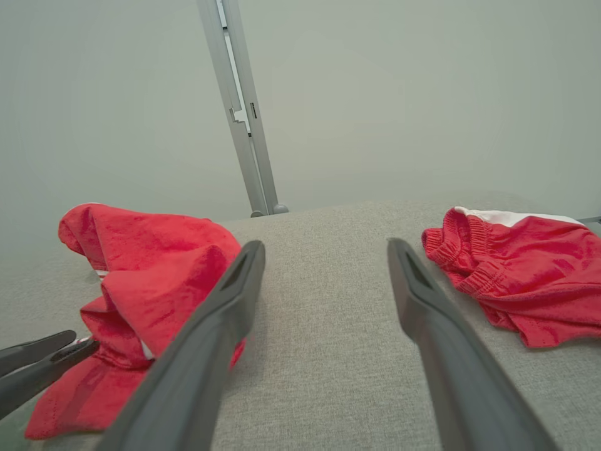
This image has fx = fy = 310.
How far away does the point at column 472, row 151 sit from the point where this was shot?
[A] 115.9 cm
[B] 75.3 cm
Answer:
[B]
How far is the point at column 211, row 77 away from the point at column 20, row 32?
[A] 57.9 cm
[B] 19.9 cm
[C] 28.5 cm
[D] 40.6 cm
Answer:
[D]
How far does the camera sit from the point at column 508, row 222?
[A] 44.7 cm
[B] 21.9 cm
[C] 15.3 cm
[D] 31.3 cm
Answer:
[D]
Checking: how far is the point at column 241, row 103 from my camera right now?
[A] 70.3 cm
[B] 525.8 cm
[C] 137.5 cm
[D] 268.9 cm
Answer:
[A]
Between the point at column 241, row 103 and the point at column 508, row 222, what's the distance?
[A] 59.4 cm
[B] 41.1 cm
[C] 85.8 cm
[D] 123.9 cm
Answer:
[A]
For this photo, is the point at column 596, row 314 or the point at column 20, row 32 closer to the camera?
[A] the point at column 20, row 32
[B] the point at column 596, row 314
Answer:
[B]
